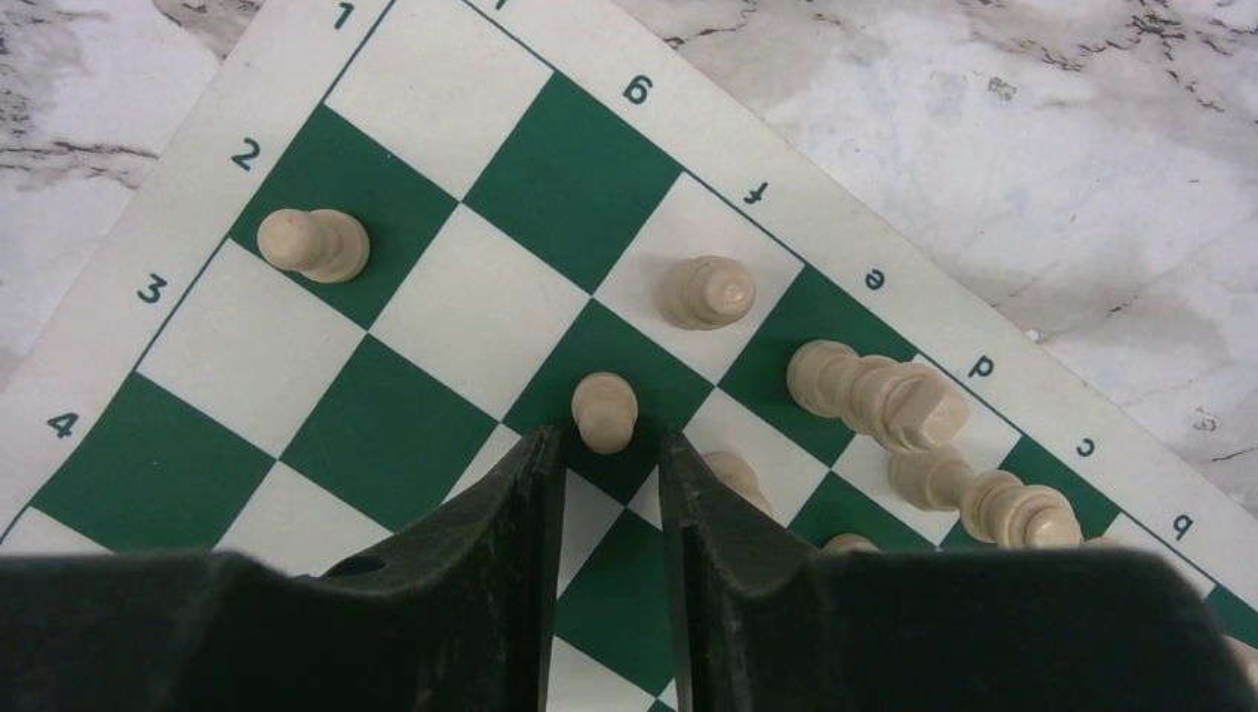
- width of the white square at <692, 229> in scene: 37 mm
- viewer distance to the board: 148 mm
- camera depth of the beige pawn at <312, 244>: 122 mm
